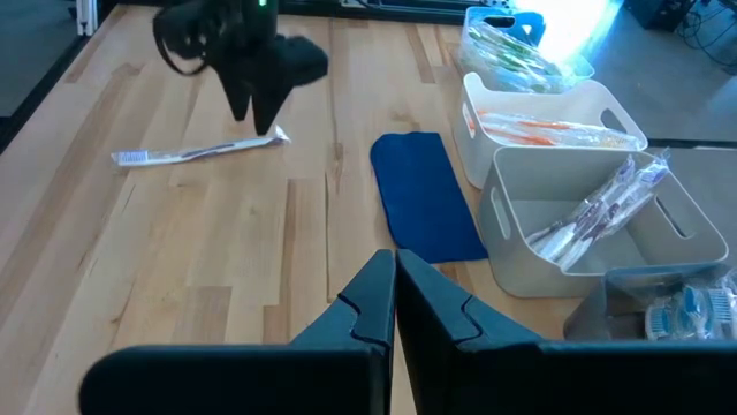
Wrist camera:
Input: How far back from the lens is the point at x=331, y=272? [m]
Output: about 0.366 meters
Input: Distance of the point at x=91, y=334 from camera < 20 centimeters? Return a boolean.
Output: false
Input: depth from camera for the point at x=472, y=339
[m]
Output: about 0.059 meters
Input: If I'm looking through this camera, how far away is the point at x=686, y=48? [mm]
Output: about 2699 millimeters
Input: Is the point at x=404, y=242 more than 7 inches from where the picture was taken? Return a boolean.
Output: true
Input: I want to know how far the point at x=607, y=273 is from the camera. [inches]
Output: about 12.1 inches
